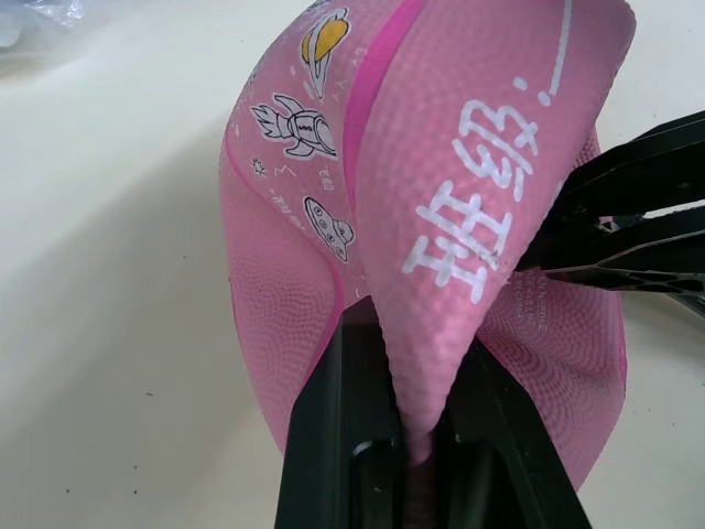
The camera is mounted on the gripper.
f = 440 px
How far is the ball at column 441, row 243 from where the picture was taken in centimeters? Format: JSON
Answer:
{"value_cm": 5.9}
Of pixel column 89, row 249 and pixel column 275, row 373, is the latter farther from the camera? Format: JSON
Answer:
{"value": false}
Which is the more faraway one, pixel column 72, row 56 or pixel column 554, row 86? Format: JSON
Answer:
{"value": "pixel column 72, row 56"}
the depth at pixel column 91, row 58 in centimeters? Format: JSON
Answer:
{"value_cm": 31.7}
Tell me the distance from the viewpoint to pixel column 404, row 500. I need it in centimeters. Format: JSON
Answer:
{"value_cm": 6.0}
